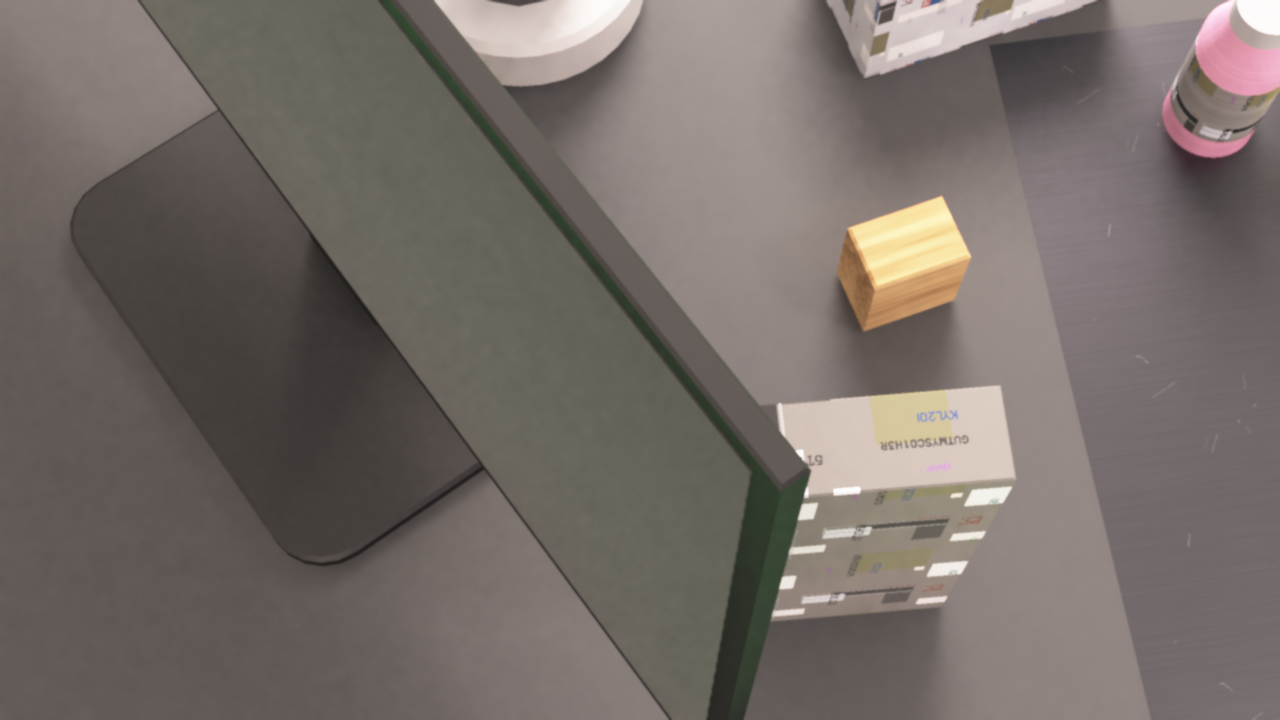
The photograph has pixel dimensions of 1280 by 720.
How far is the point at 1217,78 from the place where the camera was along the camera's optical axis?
2.862 feet

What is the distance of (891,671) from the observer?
839mm

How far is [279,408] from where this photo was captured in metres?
0.871

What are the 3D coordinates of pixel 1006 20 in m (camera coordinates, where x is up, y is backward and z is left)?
(0.163, -0.942, -0.176)

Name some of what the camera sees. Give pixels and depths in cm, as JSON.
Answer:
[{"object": "box", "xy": [891, 497], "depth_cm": 69.0}]

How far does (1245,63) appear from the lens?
33.80 inches

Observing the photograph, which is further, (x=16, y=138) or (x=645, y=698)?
(x=16, y=138)

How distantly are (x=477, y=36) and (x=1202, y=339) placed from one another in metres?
0.361

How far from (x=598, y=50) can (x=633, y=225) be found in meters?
0.088

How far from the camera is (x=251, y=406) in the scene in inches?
34.31

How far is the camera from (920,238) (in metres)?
0.859

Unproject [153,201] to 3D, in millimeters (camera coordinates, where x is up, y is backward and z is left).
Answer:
(73, -908, 225)

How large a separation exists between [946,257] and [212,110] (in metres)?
0.355

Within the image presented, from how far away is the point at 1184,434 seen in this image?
879 mm

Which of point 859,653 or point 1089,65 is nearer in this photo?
point 859,653

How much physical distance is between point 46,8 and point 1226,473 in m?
0.600

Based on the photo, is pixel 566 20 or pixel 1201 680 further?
pixel 566 20

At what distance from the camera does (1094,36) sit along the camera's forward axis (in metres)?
0.954
